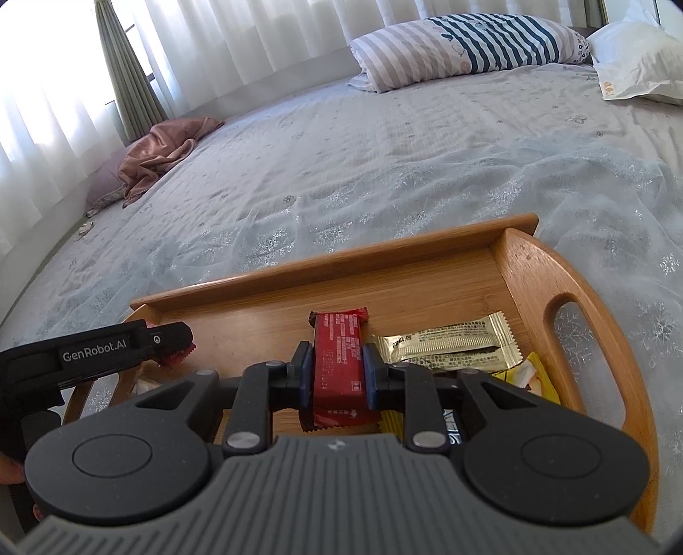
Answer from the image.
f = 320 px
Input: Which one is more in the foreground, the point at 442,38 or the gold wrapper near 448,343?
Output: the gold wrapper near 448,343
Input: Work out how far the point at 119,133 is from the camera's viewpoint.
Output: about 45.0 inches
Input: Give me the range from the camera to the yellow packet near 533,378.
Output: about 4.9 inches
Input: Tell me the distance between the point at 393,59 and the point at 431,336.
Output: about 35.7 inches
